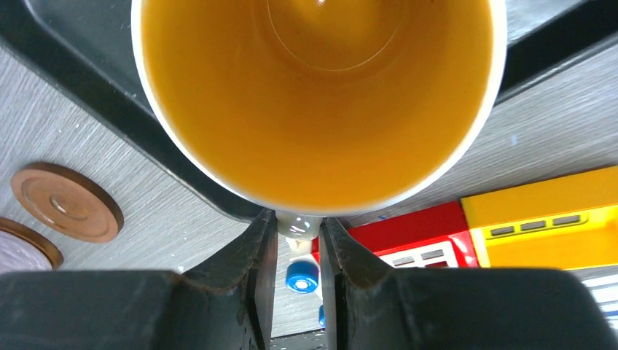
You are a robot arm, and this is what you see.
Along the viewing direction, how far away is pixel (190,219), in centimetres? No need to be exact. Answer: 32 centimetres
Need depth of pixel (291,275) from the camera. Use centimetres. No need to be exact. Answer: 25 centimetres
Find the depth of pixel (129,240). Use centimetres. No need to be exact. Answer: 37 centimetres
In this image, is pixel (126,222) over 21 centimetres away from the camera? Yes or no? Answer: Yes
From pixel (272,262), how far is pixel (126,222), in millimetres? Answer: 289 millimetres
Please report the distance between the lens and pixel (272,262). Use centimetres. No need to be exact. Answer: 12 centimetres
